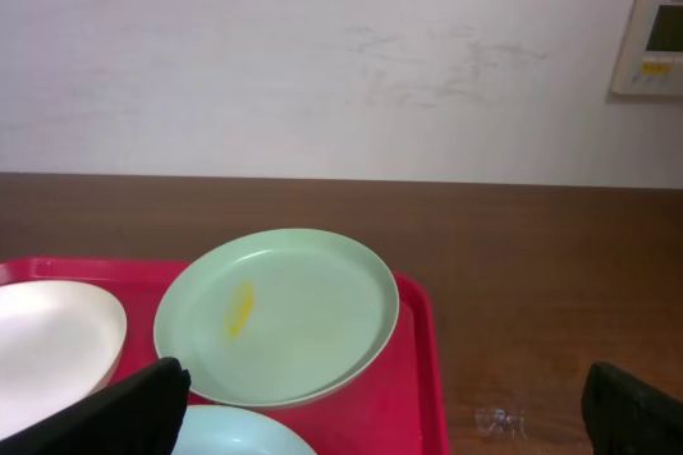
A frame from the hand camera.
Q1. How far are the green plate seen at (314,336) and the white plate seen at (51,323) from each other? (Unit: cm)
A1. approx 21.1 cm

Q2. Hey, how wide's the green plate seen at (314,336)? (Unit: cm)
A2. About 18.5 cm, judging by the image.

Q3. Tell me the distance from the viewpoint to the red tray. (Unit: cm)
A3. Close to 27.0 cm.

